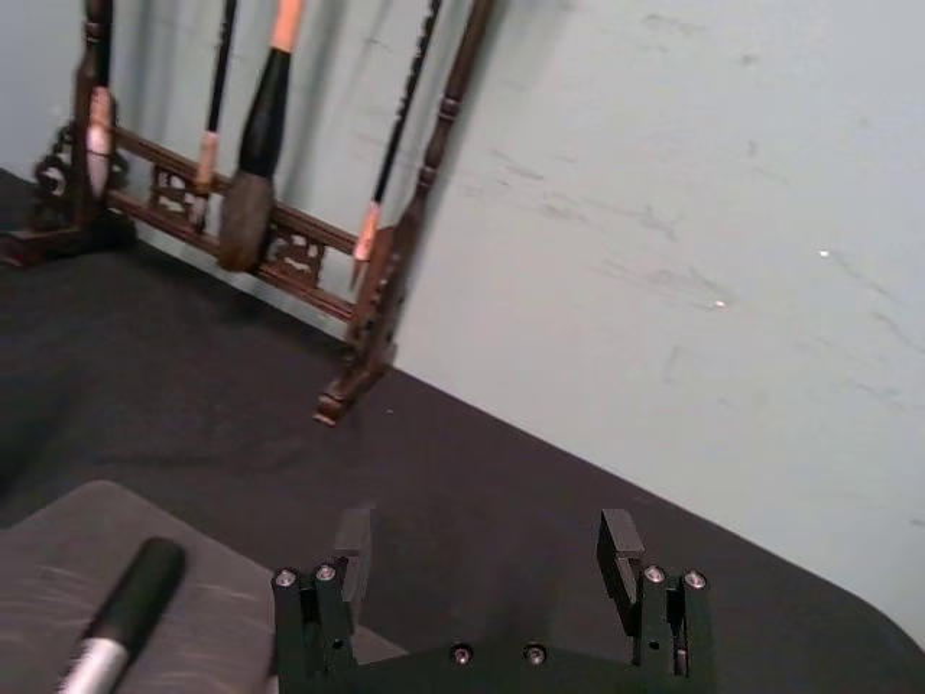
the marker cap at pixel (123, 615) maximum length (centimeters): 4.1
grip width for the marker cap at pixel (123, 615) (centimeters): 2.0
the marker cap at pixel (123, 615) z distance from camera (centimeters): 20.4
